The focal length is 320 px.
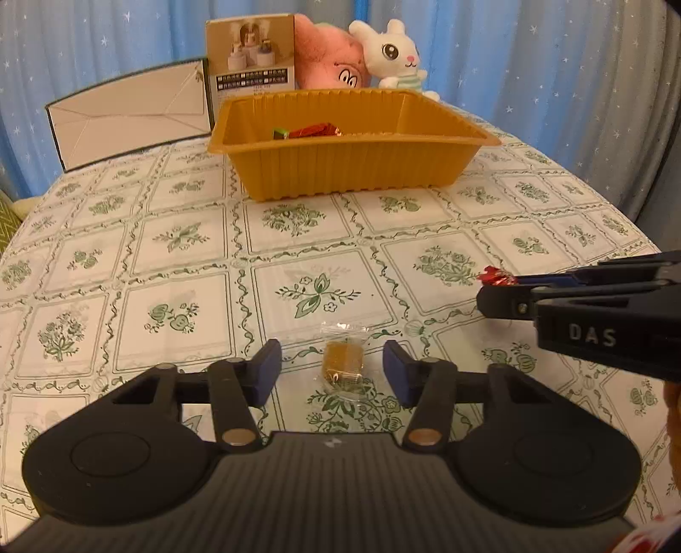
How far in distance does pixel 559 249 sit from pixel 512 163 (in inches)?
7.64

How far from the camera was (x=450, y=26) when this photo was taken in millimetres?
592

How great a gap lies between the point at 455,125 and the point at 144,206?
0.35 metres

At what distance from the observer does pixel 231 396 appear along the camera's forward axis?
7.6cm

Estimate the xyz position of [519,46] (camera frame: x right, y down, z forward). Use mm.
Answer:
(513, -612, 595)

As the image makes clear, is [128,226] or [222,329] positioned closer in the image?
[222,329]

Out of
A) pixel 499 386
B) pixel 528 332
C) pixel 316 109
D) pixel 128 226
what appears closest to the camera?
pixel 499 386

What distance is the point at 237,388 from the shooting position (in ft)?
0.26

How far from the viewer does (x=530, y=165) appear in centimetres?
39.4

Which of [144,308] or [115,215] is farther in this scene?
[115,215]

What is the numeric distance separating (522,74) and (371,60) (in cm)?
55.3

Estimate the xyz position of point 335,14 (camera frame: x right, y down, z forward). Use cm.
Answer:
(0.6, -54.4, 51.9)

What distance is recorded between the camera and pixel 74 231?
255 mm

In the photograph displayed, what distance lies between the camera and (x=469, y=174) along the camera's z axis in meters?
0.35

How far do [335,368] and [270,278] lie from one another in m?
0.09

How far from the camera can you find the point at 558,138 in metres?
0.81

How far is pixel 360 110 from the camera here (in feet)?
1.32

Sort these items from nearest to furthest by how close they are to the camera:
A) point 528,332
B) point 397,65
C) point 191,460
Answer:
point 191,460
point 528,332
point 397,65

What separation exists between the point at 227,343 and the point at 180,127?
382 millimetres

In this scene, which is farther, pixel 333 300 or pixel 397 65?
pixel 397 65

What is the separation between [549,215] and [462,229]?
140mm

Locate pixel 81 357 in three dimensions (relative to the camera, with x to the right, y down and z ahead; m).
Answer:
(-0.172, 0.060, 0.160)

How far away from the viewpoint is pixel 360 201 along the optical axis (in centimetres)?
29.3
